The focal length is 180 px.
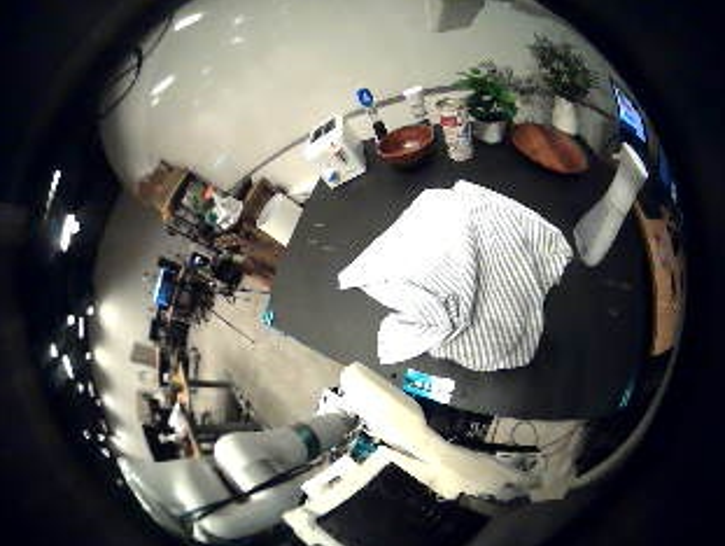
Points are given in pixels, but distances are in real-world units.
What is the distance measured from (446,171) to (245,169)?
151.9cm

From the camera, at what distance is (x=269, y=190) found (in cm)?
119.5

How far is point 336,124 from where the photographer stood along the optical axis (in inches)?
20.08

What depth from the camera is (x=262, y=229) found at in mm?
1101

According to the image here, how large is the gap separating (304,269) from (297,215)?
29.11 inches

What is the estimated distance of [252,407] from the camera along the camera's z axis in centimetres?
155.8

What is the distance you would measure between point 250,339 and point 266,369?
505mm

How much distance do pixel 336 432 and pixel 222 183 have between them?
2.196 metres

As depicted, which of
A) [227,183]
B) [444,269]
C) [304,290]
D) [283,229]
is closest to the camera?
[444,269]

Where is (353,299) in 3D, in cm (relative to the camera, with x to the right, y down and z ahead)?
(-2.3, 6.7, 43.8)

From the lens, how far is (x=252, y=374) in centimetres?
173.6

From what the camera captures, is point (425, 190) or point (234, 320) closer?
point (425, 190)

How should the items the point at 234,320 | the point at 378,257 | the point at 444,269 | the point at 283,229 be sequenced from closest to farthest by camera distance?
1. the point at 444,269
2. the point at 378,257
3. the point at 283,229
4. the point at 234,320

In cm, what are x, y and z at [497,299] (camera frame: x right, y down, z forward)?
(24.1, 4.8, 26.6)

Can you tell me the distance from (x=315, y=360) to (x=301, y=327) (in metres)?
1.137

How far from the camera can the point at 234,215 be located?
104.2 centimetres

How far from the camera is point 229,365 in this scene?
205.2 centimetres

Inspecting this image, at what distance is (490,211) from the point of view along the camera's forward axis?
0.286m

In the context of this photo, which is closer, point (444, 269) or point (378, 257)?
point (444, 269)

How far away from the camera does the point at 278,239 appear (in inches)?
46.26

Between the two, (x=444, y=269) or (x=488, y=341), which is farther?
(x=444, y=269)

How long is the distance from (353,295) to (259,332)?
2.035 m

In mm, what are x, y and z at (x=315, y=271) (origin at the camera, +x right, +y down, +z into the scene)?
(-145, -3, 542)
